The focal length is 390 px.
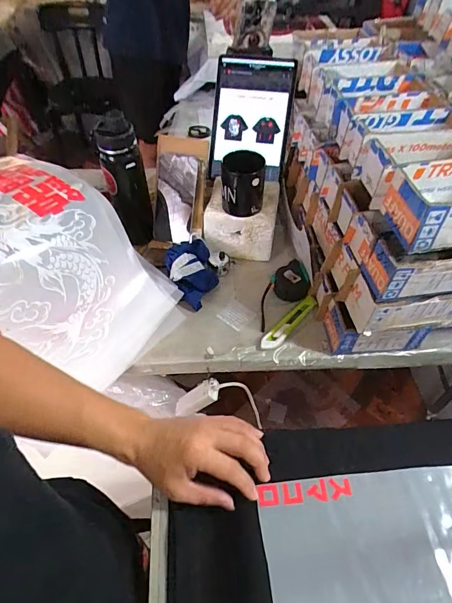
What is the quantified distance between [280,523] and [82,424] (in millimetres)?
228

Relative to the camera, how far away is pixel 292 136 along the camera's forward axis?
808 millimetres

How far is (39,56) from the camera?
205.2cm

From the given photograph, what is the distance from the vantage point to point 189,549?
0.411 meters

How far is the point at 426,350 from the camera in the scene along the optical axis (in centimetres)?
69.9

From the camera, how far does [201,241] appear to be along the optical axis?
777 millimetres

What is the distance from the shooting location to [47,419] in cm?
38.5

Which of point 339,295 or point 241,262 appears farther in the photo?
point 241,262

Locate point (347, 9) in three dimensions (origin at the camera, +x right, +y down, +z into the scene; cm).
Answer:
(50.6, -122.3, 160.5)

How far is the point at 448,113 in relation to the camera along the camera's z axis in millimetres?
600

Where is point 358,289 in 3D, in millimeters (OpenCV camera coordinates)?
(212, -20, 616)

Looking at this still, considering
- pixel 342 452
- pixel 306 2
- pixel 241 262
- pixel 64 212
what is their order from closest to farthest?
pixel 342 452
pixel 64 212
pixel 241 262
pixel 306 2

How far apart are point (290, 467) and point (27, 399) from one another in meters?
0.288

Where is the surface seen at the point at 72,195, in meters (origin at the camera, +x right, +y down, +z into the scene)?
(-0.257, -0.179, 0.646)

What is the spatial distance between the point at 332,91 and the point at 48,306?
0.597 meters

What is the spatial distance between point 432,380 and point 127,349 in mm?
1336

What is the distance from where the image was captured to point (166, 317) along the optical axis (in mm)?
720

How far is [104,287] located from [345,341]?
431 millimetres

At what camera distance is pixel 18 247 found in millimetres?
570

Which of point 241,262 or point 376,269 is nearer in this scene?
point 376,269

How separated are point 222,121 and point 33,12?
6.023ft

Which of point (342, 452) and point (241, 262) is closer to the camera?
point (342, 452)

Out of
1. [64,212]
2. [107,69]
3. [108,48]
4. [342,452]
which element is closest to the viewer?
[342,452]
